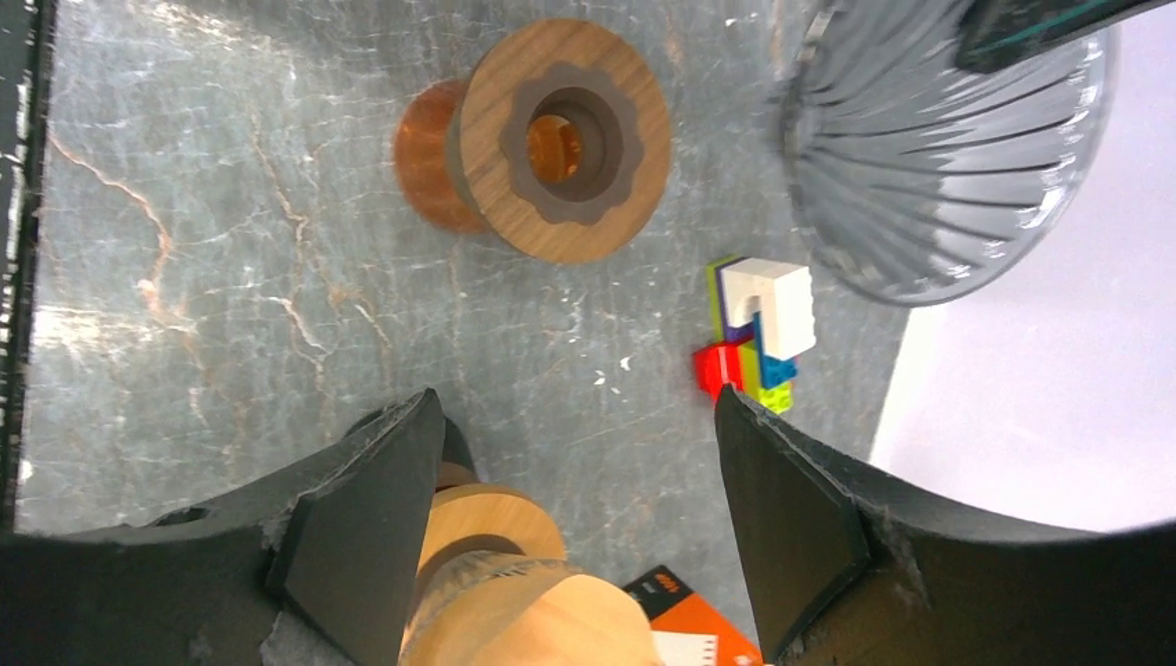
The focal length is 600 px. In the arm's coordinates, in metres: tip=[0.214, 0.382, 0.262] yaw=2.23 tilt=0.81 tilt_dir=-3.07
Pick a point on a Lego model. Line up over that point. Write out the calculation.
Lego model: pixel (762, 290)
Spot straight below the gripper: (371, 277)
Gap right in the image ≈ 0.262 m
Gap up in the image ≈ -0.021 m
Image right, in the arm's axes = (cos(yaw), sin(yaw)) = (cos(2.23), sin(2.23)) = (-0.612, 0.790)
Image up, in the arm's axes = (-sin(yaw), cos(yaw)) = (-0.790, -0.612)
Move = gap right * image right + gap up * image up = 0.262 * (-0.612, 0.790) + (-0.021) * (-0.790, -0.612) = (-0.144, 0.220) m
Goal = tip + move = (0.214, 0.382) + (-0.144, 0.220) = (0.070, 0.602) m
Distance to move = sqrt((-0.144)^2 + 0.220^2) = 0.263 m
Lined up already (within 0.02 m)? 0.263 >= 0.02, so no
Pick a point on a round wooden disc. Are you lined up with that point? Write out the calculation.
Round wooden disc: pixel (556, 40)
Spot straight below the gripper: (371, 277)
Gap right in the image ≈ 0.052 m
Gap up in the image ≈ 0.110 m
Image right, in the arm's axes = (cos(yaw), sin(yaw)) = (cos(2.23), sin(2.23)) = (-0.612, 0.790)
Image up, in the arm's axes = (-sin(yaw), cos(yaw)) = (-0.790, -0.612)
Move = gap right * image right + gap up * image up = 0.052 * (-0.612, 0.790) + 0.110 * (-0.790, -0.612) = (-0.119, -0.026) m
Goal = tip + move = (0.214, 0.382) + (-0.119, -0.026) = (0.095, 0.356) m
Distance to move = sqrt((-0.119)^2 + (-0.026)^2) = 0.122 m
Lined up (within 0.02 m)? 0.122 >= 0.02, so no
